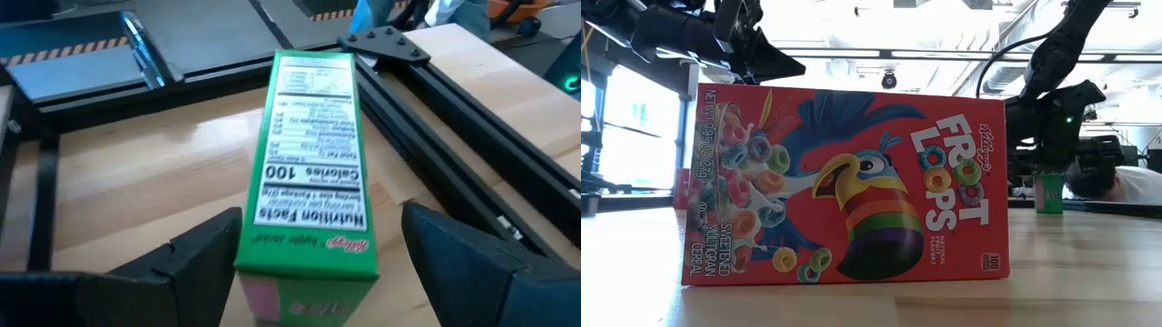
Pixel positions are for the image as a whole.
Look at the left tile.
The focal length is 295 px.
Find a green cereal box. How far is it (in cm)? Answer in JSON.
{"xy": [312, 195], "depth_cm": 9.7}
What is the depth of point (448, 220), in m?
0.088
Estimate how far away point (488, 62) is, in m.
0.271
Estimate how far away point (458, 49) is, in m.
0.287
